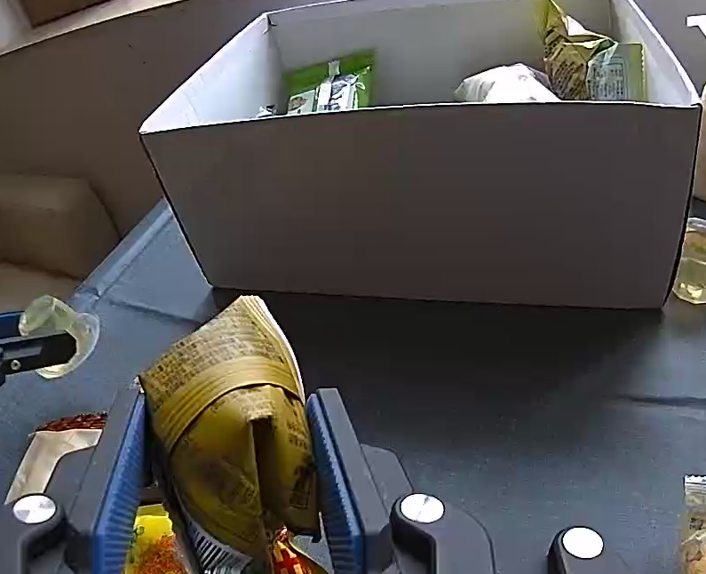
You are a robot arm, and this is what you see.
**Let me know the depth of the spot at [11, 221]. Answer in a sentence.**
Seen from the camera, the spot at [11, 221] lies at a depth of 33.0 in.

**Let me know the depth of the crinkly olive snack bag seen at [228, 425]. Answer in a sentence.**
Seen from the camera, the crinkly olive snack bag seen at [228, 425] lies at a depth of 4.2 in.

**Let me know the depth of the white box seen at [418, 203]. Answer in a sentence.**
Seen from the camera, the white box seen at [418, 203] lies at a depth of 10.4 in.

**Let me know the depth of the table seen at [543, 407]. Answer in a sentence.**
Seen from the camera, the table seen at [543, 407] lies at a depth of 9.8 in.

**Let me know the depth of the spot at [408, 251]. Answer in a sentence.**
Seen from the camera, the spot at [408, 251] lies at a depth of 11.4 in.

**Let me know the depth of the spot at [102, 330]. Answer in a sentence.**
Seen from the camera, the spot at [102, 330] lies at a depth of 13.5 in.

